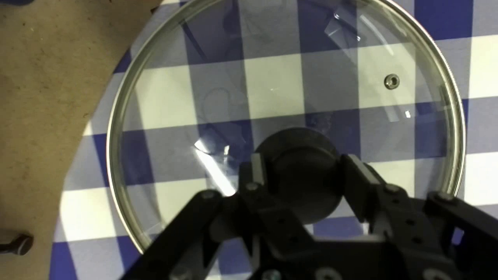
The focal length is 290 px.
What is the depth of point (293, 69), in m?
0.20
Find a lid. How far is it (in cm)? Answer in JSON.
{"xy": [251, 68], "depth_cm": 20.5}
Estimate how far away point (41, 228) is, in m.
1.02
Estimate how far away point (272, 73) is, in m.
0.20
